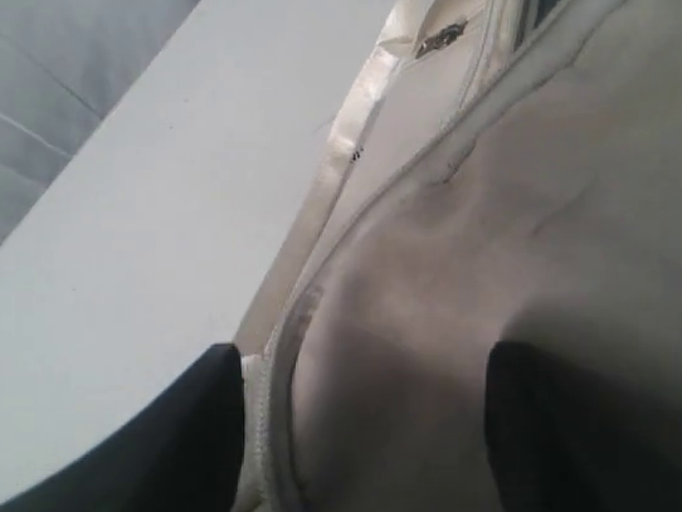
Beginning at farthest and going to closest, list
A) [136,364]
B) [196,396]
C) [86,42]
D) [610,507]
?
1. [86,42]
2. [136,364]
3. [196,396]
4. [610,507]

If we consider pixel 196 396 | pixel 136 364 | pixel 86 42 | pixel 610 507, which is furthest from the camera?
pixel 86 42

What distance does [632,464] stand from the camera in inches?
3.03

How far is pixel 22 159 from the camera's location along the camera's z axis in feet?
1.81

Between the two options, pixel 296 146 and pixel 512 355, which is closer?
pixel 512 355

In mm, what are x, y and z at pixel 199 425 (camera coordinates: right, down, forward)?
(-20, 24, 92)

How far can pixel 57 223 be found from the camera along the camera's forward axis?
498 millimetres

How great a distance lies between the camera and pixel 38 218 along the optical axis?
50.9 centimetres

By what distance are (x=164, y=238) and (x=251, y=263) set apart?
80 mm

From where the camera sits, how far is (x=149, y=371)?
408mm

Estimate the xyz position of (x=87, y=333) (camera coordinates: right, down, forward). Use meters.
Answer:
(-0.175, 0.054, 0.440)

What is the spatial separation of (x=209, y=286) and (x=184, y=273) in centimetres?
2.5

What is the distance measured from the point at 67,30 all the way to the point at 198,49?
11.3cm

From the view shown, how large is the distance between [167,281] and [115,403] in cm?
8.4

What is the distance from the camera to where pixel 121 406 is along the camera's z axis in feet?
1.33

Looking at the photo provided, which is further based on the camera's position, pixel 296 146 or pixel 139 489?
pixel 296 146

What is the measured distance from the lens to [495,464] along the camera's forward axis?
11.2cm

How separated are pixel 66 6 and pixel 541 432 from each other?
0.55 metres

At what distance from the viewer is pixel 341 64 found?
1.451 feet

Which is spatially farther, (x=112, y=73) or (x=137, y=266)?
(x=112, y=73)

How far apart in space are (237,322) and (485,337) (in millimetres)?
283

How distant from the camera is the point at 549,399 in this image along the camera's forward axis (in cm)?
9.3

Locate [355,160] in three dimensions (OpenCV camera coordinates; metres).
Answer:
(0.009, -0.061, 0.392)
